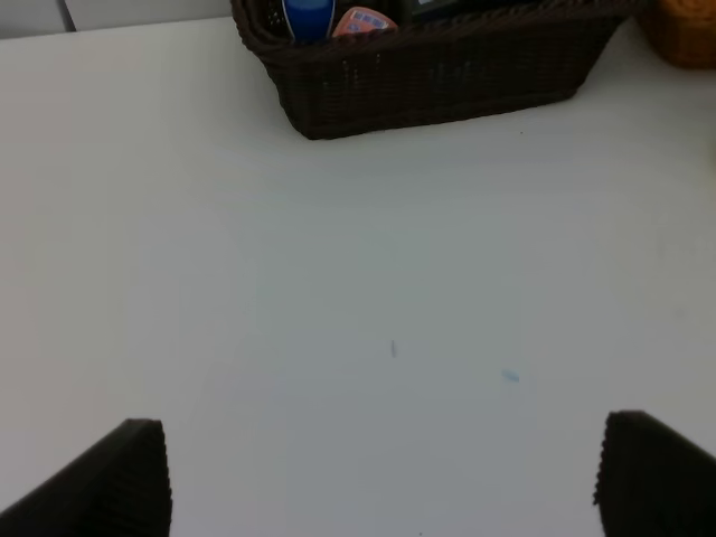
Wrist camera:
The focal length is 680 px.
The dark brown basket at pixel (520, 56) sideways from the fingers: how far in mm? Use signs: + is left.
-105
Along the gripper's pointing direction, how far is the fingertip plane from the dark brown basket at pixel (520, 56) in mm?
380
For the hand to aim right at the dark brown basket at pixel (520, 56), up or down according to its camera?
up
